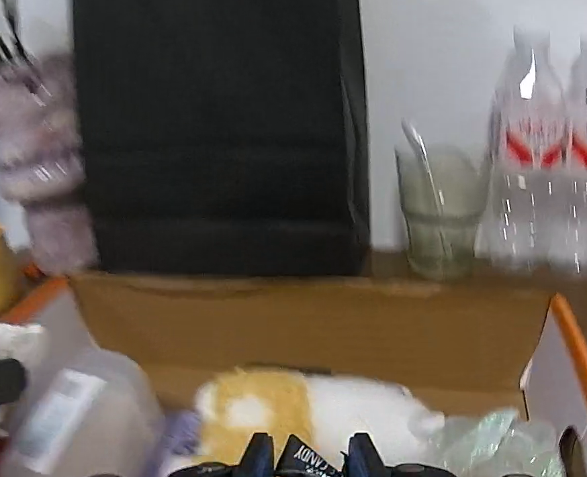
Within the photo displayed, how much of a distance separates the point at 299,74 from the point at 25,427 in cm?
29.4

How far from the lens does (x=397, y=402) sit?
0.222 m

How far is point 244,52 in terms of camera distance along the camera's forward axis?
14.56 inches

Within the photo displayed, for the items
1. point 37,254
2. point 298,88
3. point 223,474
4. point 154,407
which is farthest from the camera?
point 37,254

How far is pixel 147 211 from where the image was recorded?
447 mm

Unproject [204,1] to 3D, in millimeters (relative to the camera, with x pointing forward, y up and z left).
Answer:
(366, 193, 71)

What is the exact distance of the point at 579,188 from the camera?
15.38 inches

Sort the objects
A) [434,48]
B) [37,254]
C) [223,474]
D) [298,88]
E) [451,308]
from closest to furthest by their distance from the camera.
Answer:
[223,474] → [451,308] → [298,88] → [434,48] → [37,254]

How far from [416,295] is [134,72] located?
0.301m

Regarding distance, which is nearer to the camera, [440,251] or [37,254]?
[440,251]

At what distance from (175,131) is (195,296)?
0.166m

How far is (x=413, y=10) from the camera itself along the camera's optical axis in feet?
1.387

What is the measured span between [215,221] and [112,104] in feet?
0.473

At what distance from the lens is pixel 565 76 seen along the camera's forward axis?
0.389 metres

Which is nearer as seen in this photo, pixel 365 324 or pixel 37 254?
pixel 365 324

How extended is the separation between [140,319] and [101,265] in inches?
6.79

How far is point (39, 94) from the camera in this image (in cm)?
43.7

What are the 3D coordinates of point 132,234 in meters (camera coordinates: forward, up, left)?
(0.458, 0.007, 0.152)

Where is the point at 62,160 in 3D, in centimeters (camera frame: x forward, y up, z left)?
(46.8, 8.7, 23.3)

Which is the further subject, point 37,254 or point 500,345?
point 37,254

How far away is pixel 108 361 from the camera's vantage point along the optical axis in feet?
0.737

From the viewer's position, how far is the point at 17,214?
2.143ft

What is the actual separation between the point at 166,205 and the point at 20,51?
223mm
